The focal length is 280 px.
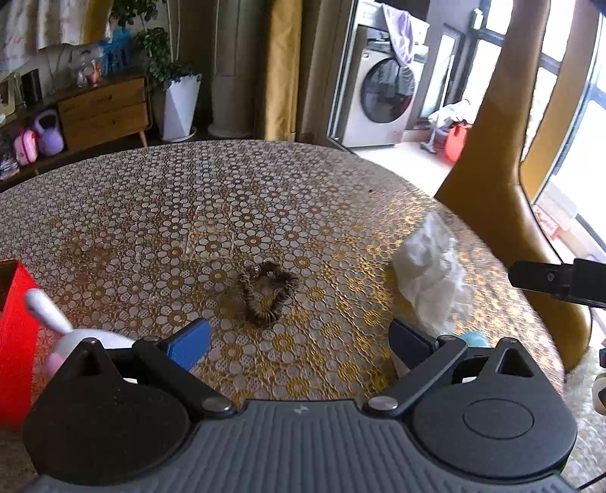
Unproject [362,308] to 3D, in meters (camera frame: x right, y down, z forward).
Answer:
(0.066, 0.059, 0.295)

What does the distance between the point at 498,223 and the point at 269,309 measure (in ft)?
1.996

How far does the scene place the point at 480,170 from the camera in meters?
0.593

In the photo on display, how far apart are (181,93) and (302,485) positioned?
1.684 m

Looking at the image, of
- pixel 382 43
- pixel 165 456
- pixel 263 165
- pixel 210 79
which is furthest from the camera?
pixel 210 79

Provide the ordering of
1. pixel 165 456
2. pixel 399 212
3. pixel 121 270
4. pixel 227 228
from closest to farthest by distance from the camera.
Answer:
pixel 165 456, pixel 121 270, pixel 227 228, pixel 399 212

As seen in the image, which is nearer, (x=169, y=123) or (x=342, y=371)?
(x=342, y=371)

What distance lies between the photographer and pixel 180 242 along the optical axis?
330 millimetres

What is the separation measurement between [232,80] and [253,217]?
1347 millimetres

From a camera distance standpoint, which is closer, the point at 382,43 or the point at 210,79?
the point at 382,43

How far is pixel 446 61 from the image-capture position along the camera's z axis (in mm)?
1699

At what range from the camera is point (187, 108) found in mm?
1403

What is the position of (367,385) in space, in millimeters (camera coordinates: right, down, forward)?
(61, 121, 235)

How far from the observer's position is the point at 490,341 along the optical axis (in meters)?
0.277

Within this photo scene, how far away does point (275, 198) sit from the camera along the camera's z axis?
41.2cm

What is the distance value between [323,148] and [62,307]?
527 mm

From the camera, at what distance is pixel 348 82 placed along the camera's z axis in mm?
1372

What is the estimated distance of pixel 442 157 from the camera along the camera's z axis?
79.81 inches

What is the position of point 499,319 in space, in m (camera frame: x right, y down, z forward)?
(0.263, 0.088, 0.301)

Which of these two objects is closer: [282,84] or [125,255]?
[125,255]

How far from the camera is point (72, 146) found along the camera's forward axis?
108.7 cm

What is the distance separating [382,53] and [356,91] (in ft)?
0.996

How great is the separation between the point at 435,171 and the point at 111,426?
2.142 metres
